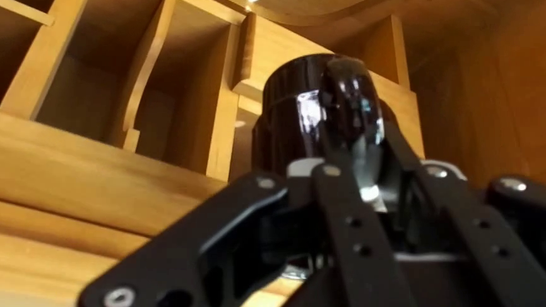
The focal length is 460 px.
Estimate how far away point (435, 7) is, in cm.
59.1
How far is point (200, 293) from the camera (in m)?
0.086
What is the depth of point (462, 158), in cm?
55.2
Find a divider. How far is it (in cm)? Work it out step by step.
Pixel: (30, 84)
Opposite edges: (39, 30), (67, 44)
Span in pixels = sqrt((67 - 39)^2 + (44 - 30)^2) = 31 px
Real span: about 2.1 cm
Distance = focal length * real span / span in pixels = 460 * 2.1 / 31 = 31.2 cm
